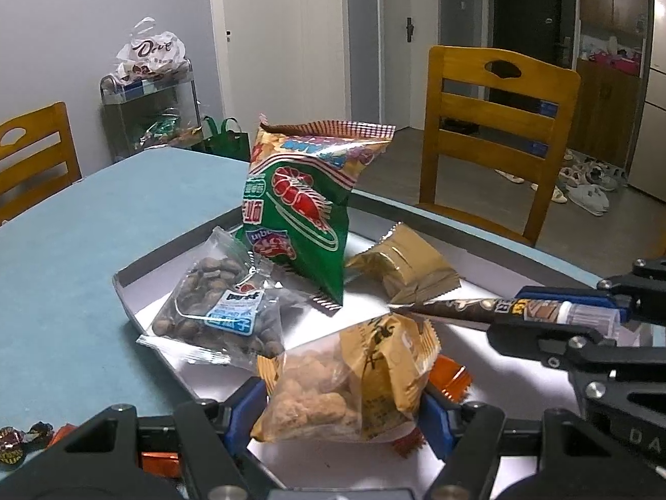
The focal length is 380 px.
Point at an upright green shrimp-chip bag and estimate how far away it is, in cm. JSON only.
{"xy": [300, 220], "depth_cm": 22.6}
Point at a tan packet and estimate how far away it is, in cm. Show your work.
Pixel: (404, 263)
Edge pixels: (385, 291), (431, 245)
Size in pixels = sqrt((431 - 385)**2 + (291 - 245)**2) = 65 px
Physical size ~ 4.2 cm
Depth = focal length * physical size / size in pixels = 380 * 4.2 / 65 = 24.6 cm
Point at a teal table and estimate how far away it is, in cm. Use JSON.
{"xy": [51, 281], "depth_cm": 29.7}
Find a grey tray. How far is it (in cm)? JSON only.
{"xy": [125, 284], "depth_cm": 23.6}
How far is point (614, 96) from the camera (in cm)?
214.6
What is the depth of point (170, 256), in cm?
25.8
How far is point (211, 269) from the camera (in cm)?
21.4
